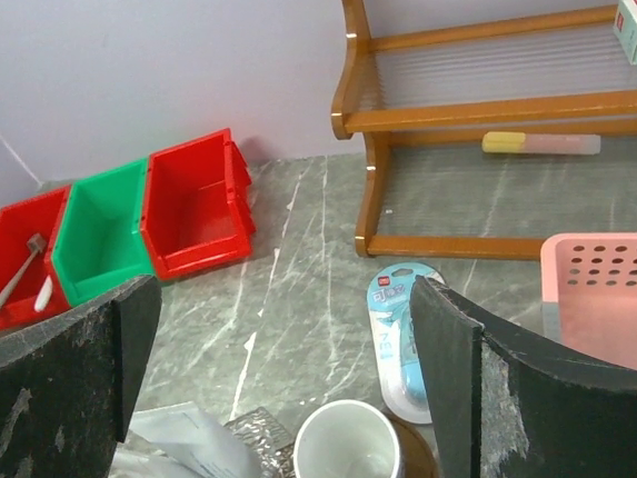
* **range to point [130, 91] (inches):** 26.0
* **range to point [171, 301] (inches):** 22.9
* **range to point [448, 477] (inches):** 4.5
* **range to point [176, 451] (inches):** 11.5
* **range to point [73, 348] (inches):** 3.7
